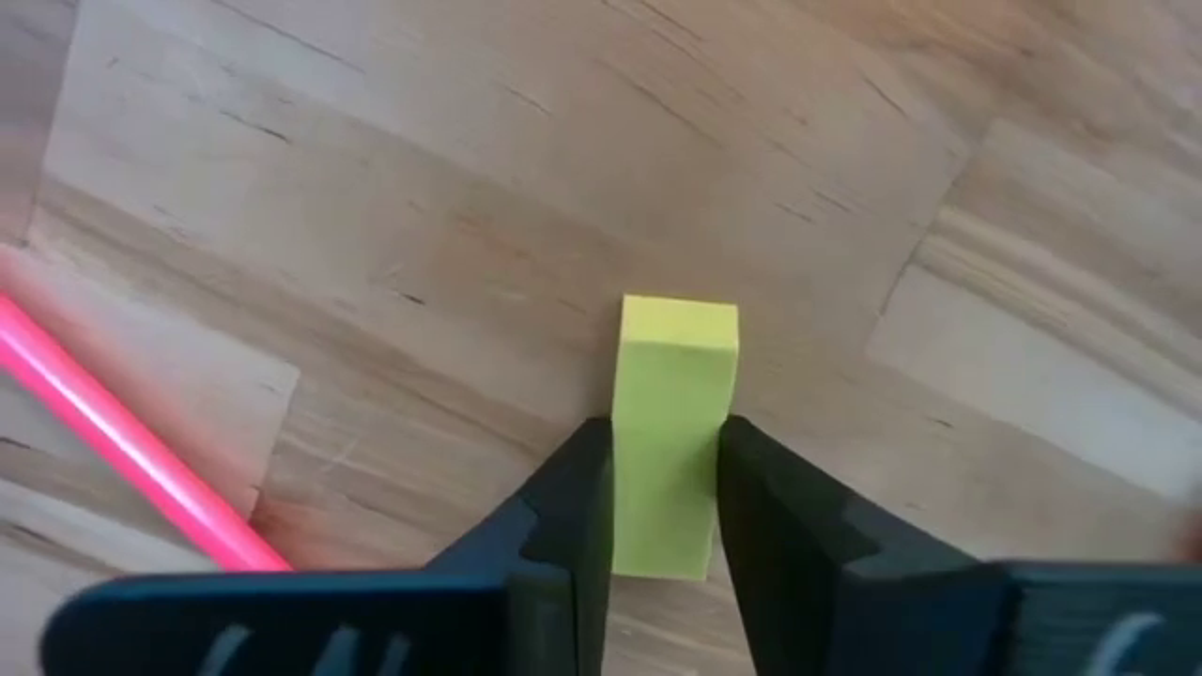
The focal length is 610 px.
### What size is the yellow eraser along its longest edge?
Roughly 4.7cm

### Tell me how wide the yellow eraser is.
Roughly 1.6cm

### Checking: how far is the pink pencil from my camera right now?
Roughly 9.9cm

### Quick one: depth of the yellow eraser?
Roughly 9.3cm

